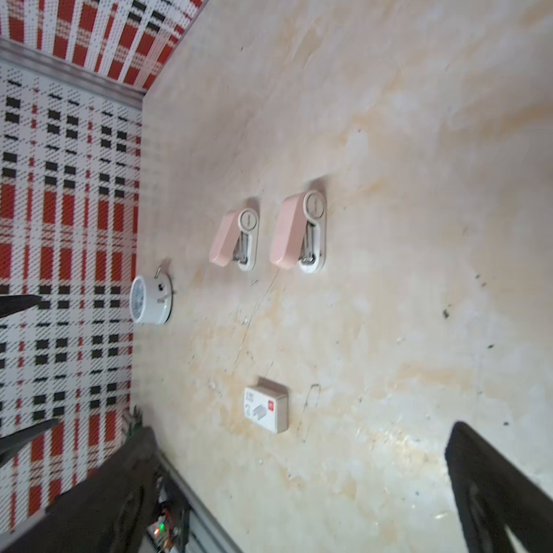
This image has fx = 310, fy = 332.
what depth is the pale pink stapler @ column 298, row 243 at Approximately 25.9 cm.
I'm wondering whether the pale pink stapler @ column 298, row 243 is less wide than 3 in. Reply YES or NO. YES
